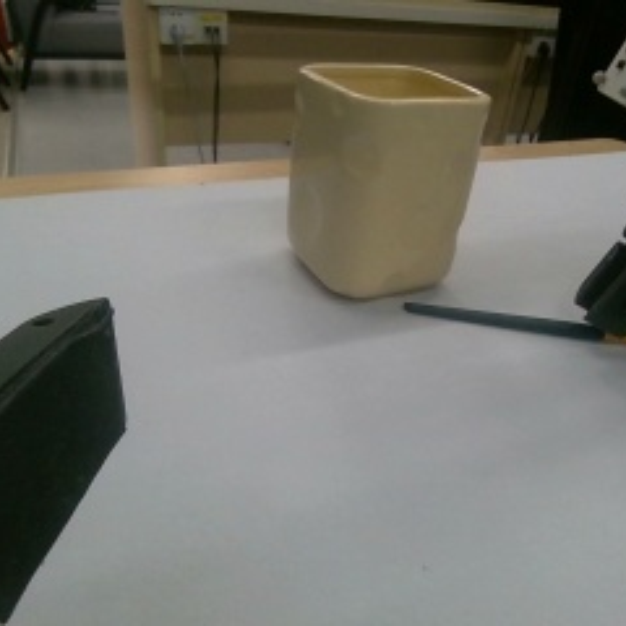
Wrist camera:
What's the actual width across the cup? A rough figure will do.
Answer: 10 centimetres
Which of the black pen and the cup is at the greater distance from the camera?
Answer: the black pen
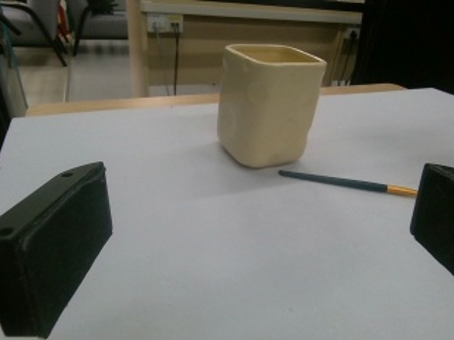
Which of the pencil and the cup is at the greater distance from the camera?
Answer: the pencil
